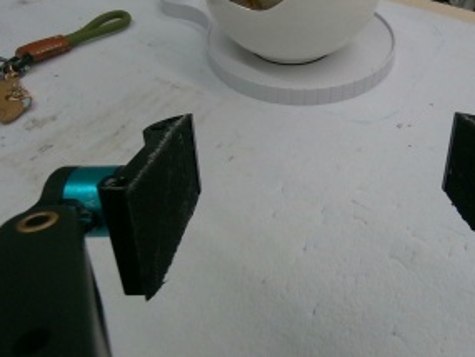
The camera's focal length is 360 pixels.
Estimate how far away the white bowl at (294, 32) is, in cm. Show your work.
Real size ~ 11.6 cm
Edges: (210, 10), (374, 10)
Apparent size = 374 - 210 = 164 px
Depth = focal length * real size / apparent size = 360 * 11.6 / 164 = 25.5 cm
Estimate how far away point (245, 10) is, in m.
0.236
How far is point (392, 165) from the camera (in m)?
0.234
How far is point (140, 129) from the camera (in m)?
0.256
